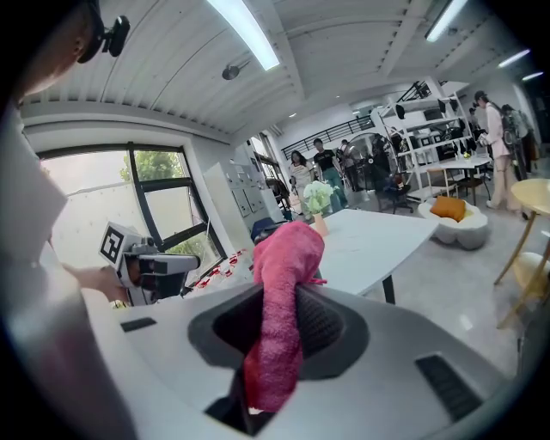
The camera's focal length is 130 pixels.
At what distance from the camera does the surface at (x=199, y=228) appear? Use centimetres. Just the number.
191.7
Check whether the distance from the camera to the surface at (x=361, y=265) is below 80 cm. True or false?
true
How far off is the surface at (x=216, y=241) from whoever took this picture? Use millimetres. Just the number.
2117
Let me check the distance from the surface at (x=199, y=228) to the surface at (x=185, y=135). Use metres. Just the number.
1.604
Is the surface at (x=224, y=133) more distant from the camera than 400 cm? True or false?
false
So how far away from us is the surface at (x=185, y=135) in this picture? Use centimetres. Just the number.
167.2
